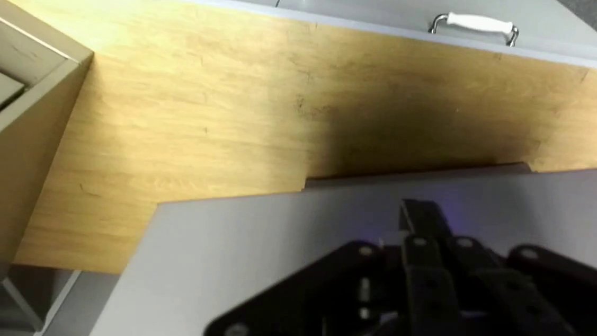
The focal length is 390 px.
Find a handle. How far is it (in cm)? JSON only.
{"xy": [479, 23], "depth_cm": 62.6}
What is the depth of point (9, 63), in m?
0.474
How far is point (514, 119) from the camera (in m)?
0.593
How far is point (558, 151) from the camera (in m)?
0.636
